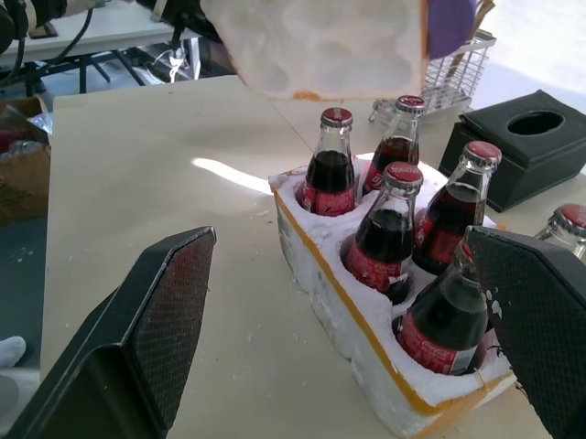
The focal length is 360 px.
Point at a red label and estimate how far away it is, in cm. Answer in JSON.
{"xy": [375, 273], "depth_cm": 28.1}
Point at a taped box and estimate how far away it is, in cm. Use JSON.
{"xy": [416, 401], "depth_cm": 22.1}
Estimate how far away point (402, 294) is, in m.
0.298
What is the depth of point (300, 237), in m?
0.331
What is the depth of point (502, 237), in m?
0.085
